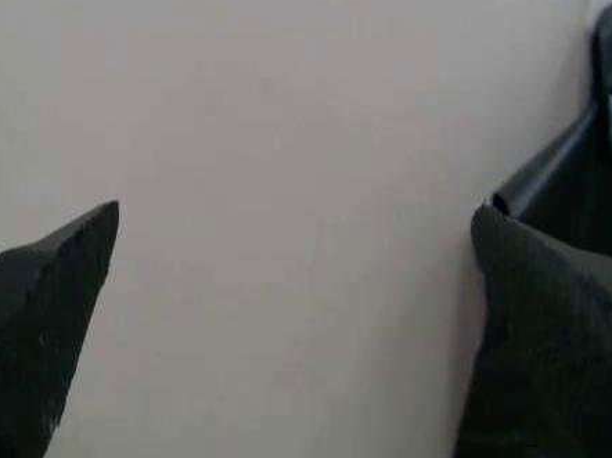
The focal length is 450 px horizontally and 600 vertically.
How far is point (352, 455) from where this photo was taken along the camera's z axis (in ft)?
1.52

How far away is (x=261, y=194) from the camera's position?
424 millimetres

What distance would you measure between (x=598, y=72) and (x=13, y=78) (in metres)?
0.52

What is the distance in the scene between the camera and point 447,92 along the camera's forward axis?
42.6cm

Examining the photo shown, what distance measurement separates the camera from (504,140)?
1.429ft

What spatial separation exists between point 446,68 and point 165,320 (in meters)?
0.32

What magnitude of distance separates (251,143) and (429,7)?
18.6 cm

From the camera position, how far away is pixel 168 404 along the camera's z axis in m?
0.44

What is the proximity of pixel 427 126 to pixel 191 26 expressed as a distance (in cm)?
22.8

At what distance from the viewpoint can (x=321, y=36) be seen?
410 millimetres

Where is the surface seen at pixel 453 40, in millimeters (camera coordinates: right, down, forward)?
(133, -129, 420)

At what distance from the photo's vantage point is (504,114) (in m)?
0.43

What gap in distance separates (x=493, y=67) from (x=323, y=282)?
0.22 meters

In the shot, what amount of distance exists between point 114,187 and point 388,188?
10.30 inches

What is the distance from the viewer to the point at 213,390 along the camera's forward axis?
1.458 ft

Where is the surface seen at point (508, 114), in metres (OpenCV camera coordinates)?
(0.186, -0.080, 0.433)

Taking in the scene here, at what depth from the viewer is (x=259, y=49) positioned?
0.41 m

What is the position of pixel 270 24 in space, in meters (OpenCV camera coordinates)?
(-0.033, -0.140, 0.405)
